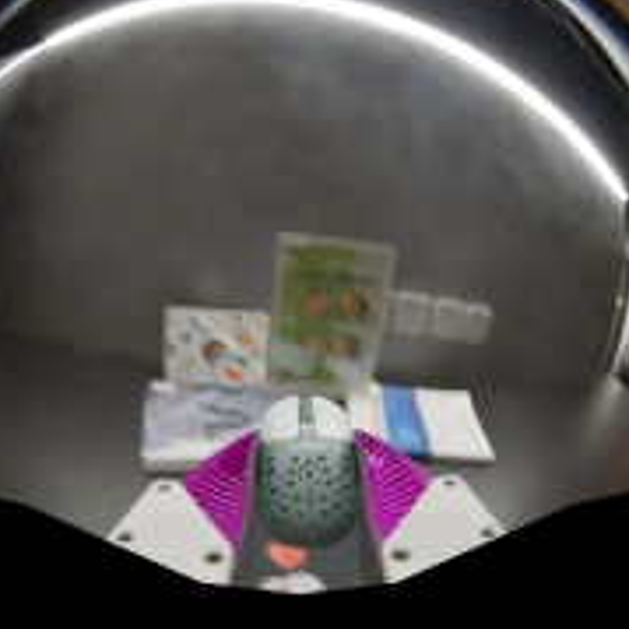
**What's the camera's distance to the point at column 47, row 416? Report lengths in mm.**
about 348 millimeters

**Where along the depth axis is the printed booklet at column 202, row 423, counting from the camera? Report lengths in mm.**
about 459 millimeters

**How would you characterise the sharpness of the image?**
Rather soft and blurry.

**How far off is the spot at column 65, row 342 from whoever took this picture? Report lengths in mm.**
about 579 millimeters

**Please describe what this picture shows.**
A gripper with magenta ribbed fingers holds a computer mouse with a perforated shell in front of a dark grey wall, with a printed card, a green sign, wall sockets or switches and some flat packages behind it.

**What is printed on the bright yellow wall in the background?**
The wall in the background is not bright yellow; it is dark grey and appears plain.

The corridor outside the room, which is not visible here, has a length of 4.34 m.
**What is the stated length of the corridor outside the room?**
4.34 m

